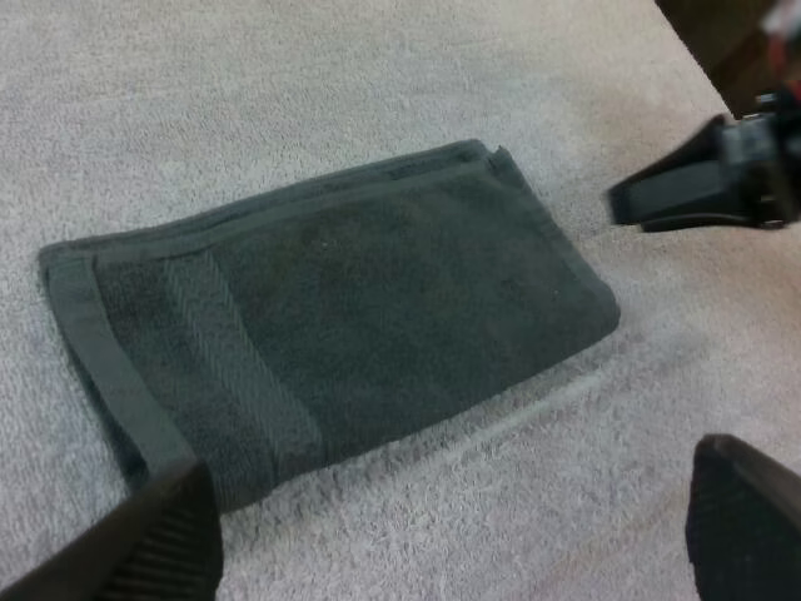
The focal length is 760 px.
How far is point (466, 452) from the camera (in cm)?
40.1
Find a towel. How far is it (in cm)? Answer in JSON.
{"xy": [339, 314], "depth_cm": 38.5}
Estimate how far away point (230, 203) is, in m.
0.399
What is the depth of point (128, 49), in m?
0.426
